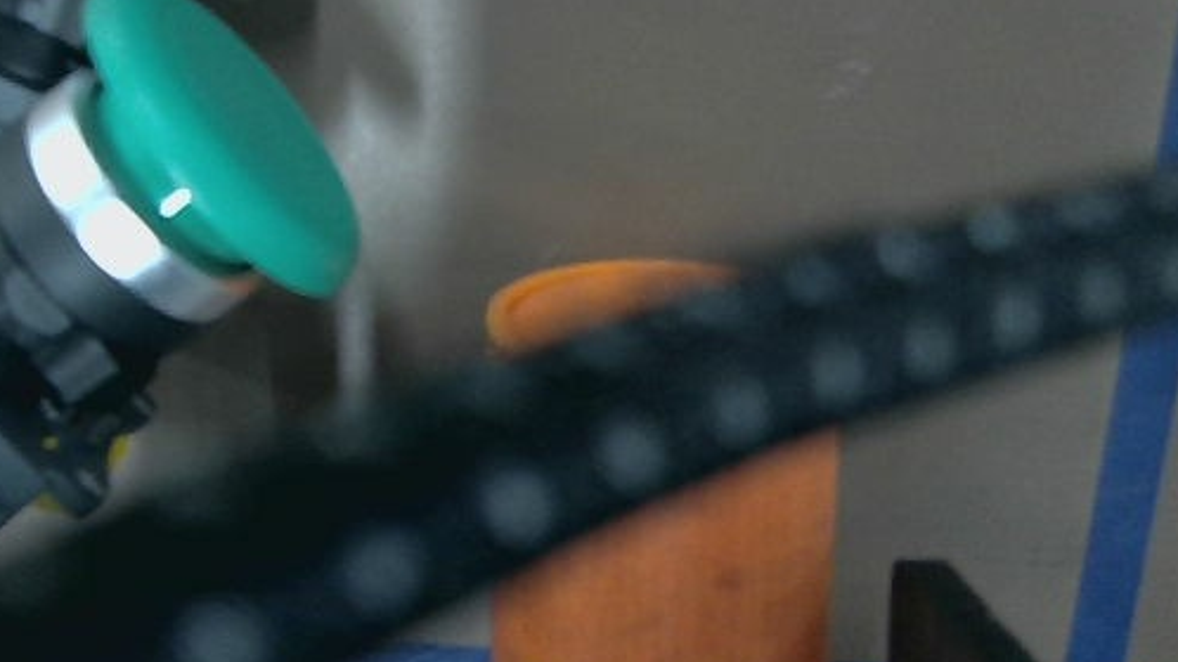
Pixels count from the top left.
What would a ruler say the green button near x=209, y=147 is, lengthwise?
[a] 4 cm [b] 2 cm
a
